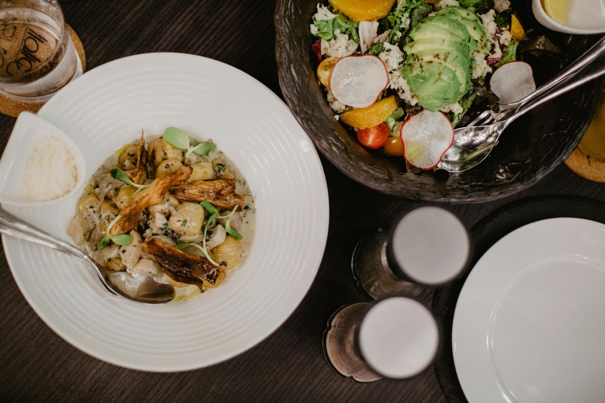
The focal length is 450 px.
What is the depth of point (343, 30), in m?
0.369
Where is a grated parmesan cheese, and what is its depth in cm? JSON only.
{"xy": [49, 170], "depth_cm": 35.0}
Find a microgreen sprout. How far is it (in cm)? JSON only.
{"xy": [205, 229], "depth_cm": 37.1}
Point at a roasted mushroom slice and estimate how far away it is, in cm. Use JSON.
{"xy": [183, 264], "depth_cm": 35.0}
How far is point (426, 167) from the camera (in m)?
0.363
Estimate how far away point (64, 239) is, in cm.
36.9
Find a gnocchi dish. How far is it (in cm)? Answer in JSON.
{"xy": [168, 212], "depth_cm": 37.4}
